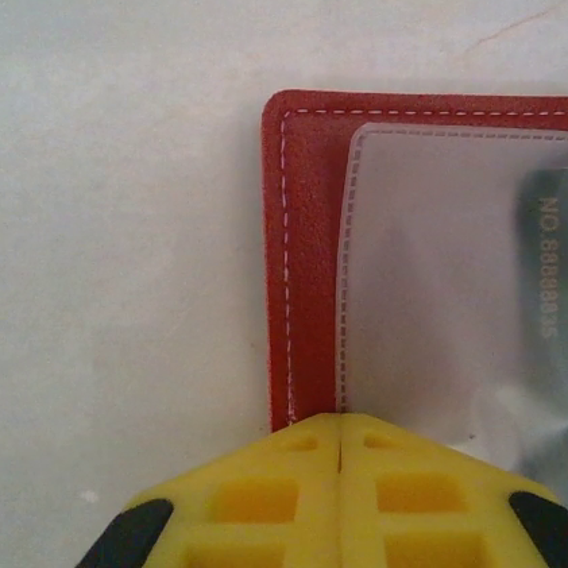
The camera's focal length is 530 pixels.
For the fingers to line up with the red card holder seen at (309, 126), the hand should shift 0.005 metres to the left.
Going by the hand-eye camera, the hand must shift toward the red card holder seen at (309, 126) up.
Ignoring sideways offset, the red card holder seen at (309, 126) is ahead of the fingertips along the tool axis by 0.017 metres.
